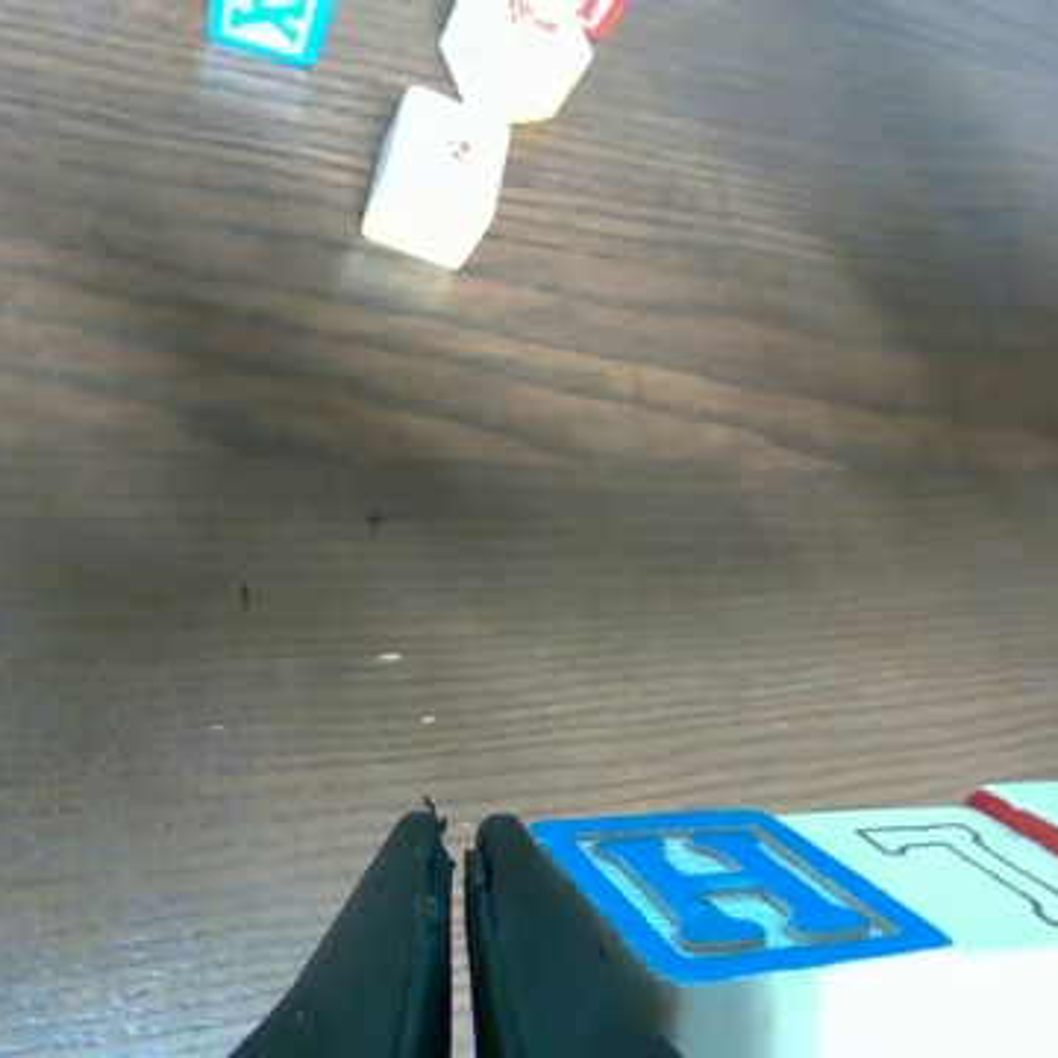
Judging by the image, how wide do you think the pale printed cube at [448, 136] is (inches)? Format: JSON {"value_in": 1.2}
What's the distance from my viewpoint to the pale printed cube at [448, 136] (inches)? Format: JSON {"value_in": 9.7}
